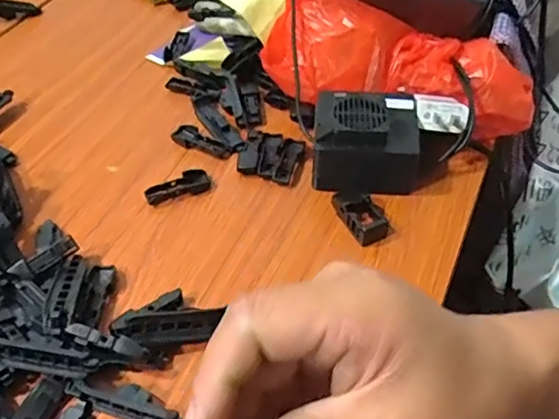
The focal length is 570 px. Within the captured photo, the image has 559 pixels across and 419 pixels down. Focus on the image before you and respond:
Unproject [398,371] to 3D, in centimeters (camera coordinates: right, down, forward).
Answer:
(3.4, 4.7, 16.4)

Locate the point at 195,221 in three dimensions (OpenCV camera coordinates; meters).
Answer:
(-0.063, 0.009, 0.422)

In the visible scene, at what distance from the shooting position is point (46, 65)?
1.859ft

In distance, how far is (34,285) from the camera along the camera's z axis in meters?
0.362

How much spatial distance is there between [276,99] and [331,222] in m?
0.140

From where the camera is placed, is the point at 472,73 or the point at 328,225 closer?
the point at 328,225

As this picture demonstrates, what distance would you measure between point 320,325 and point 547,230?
1.826ft

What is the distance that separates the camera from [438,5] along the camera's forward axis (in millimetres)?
485

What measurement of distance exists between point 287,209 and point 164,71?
0.209 m

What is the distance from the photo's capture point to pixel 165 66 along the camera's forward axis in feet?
1.808

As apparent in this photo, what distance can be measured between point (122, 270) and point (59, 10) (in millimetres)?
388

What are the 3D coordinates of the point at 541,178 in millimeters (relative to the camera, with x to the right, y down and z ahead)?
(254, -30, 557)

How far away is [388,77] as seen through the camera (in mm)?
481

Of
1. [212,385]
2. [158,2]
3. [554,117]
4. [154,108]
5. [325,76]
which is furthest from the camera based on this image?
[158,2]

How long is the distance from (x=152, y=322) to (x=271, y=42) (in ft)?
0.886

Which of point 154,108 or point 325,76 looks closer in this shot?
point 325,76

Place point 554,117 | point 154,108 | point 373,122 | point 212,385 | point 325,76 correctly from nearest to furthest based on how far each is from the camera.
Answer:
point 212,385, point 373,122, point 325,76, point 154,108, point 554,117

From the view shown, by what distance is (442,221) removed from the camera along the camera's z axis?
42.1 centimetres

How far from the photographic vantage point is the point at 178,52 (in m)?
0.574

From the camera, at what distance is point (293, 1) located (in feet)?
1.575

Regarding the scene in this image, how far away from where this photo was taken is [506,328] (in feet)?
0.680

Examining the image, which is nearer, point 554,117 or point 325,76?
point 325,76

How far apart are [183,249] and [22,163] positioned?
172mm
